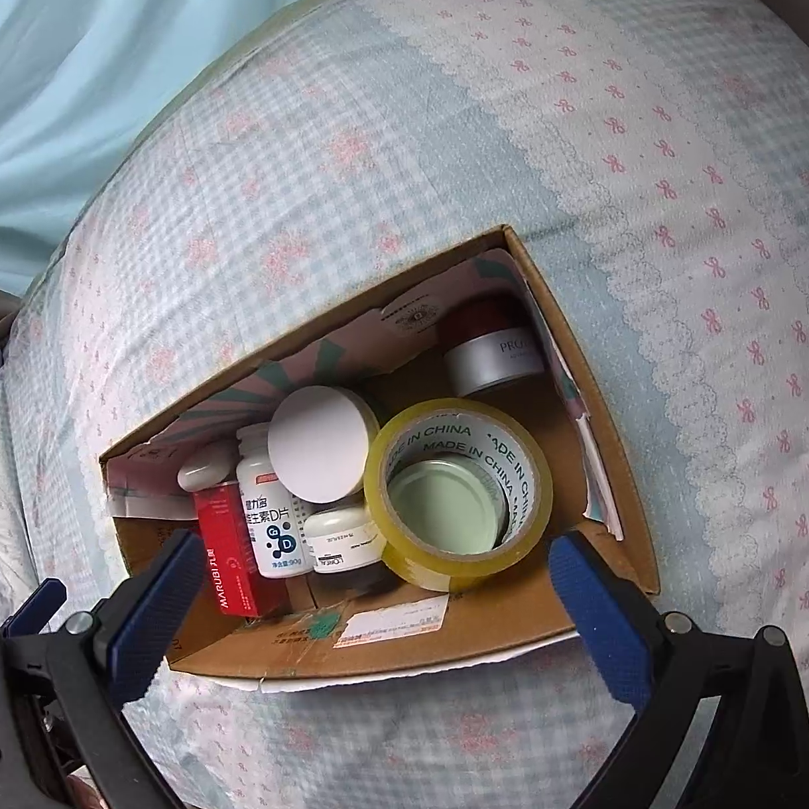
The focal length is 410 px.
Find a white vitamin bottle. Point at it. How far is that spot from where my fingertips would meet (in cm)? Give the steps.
Where the fingertips would meet: pixel (378, 532), depth ≈ 12.9 cm
White vitamin bottle: pixel (268, 506), depth ≈ 25.3 cm
Forward = object depth − fingertip depth = 25.3 − 12.9 = 12.4 cm
Right of the fingertips ≈ -7.0 cm
Down from the fingertips ≈ 2.0 cm
Total distance = √(forward² + right² + down²) = √(12.4² + (-7.0)² + 2.0²) = 14.4 cm
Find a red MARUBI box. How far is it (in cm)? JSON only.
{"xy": [235, 550], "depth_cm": 26.8}
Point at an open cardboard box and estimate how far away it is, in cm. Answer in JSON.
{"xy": [406, 635], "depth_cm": 18.3}
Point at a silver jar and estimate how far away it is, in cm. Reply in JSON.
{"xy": [497, 357], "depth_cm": 19.3}
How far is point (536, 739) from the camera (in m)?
0.21
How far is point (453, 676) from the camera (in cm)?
24.3
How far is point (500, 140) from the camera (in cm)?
22.7
